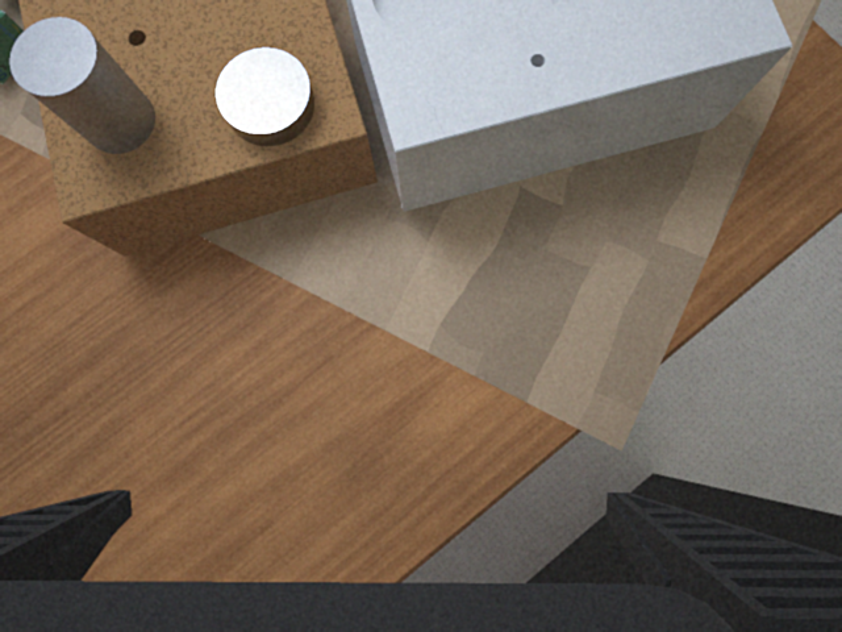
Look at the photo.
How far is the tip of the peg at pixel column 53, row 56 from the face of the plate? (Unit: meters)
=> About 0.039 meters.
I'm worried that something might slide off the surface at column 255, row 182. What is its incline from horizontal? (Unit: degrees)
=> About 90°.
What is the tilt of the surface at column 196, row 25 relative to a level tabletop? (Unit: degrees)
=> About 0°.
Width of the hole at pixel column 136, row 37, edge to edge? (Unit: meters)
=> About 0.007 meters.
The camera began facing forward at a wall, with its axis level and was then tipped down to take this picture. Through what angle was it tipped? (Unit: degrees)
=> About 79°.
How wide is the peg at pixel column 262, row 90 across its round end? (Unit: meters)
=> About 0.034 meters.
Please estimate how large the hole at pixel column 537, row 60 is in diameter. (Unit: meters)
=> About 0.005 meters.
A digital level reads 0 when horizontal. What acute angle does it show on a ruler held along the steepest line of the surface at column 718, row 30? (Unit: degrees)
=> About 0°.
